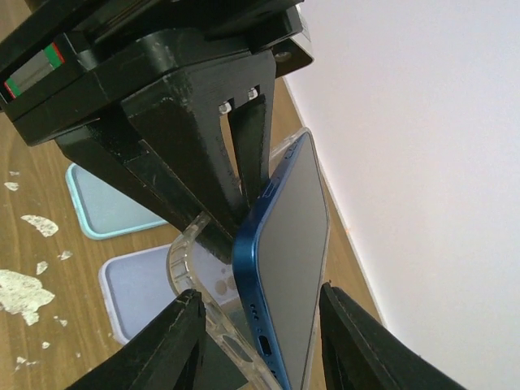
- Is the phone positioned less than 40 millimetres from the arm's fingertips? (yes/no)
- yes
